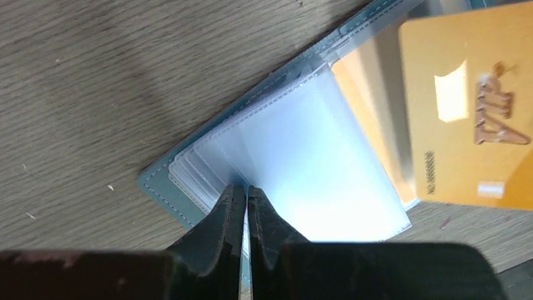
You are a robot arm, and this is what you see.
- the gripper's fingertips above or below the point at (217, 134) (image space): below
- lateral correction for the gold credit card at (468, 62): right
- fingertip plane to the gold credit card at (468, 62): 12 mm
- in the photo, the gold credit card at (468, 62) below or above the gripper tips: above
